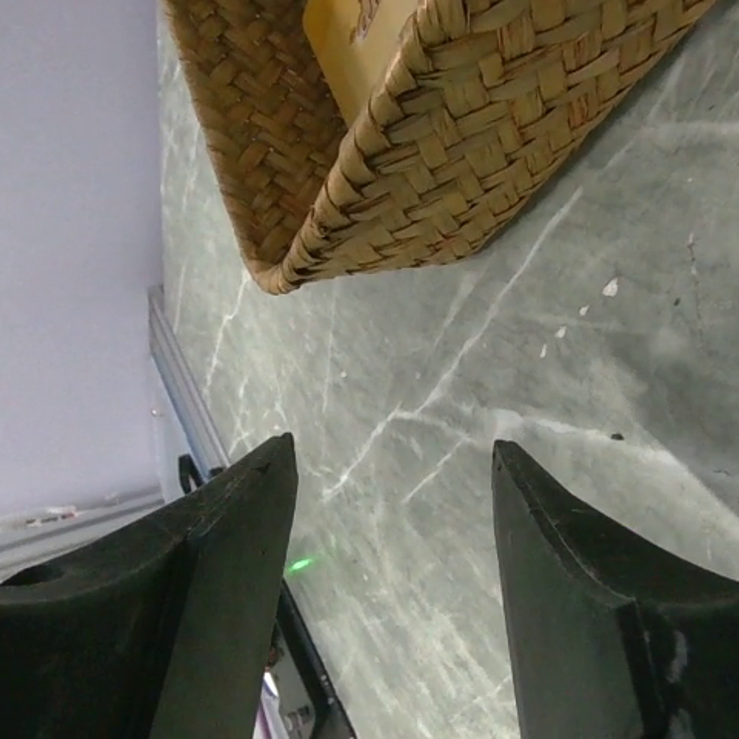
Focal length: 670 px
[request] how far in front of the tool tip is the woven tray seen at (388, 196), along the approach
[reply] Approximately 3.3 centimeters.
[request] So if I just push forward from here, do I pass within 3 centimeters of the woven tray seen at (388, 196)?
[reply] No.
